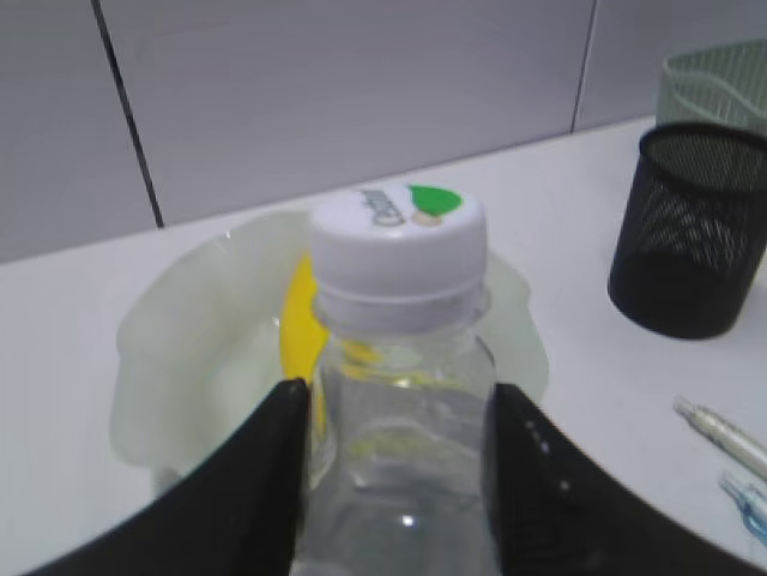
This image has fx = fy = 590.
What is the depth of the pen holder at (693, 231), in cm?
35.0
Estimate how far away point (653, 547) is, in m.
0.066
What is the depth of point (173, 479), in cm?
28.2
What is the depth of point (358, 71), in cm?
45.9
